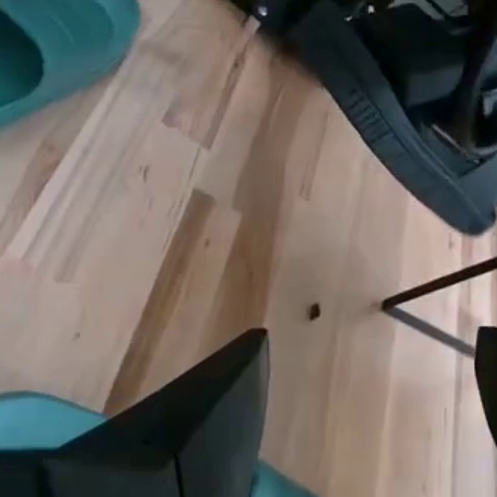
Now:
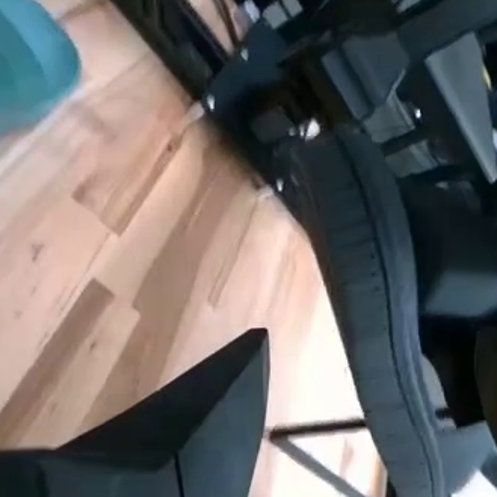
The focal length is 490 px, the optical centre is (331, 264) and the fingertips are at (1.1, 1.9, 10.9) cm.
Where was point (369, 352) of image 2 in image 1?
[382, 145]
